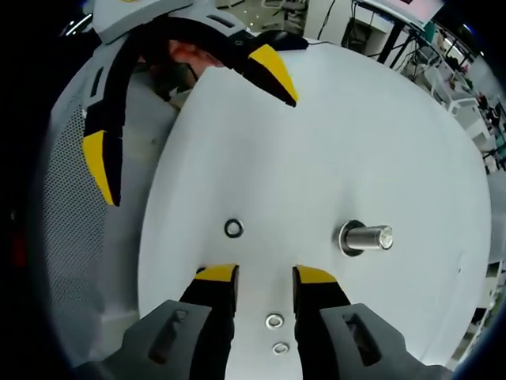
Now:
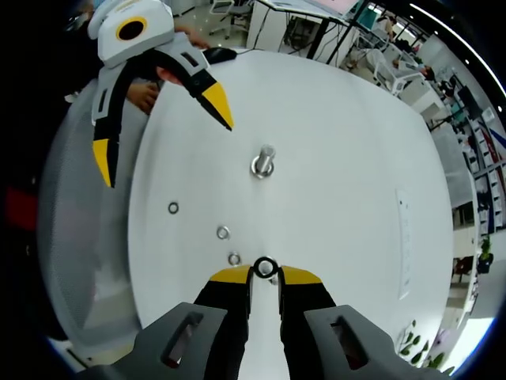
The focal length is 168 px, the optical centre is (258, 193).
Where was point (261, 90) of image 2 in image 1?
[350, 100]
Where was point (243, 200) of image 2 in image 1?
hidden
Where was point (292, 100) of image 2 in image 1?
[387, 125]
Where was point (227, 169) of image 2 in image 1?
[299, 231]
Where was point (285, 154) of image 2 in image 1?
[381, 214]
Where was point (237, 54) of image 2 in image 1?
[308, 44]
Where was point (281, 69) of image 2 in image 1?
[367, 75]
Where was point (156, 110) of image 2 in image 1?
[192, 104]
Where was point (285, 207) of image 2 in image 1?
[362, 292]
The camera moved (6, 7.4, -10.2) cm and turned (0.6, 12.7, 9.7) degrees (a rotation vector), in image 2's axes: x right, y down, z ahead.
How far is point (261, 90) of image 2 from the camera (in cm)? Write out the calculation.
Match in image 1: (350, 100)
Lens distortion: too large to triangulate
Estimated depth ≈ 32.4 cm
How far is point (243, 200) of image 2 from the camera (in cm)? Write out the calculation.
Match in image 1: hidden, so can't triangulate
Estimated depth ≈ 25.6 cm
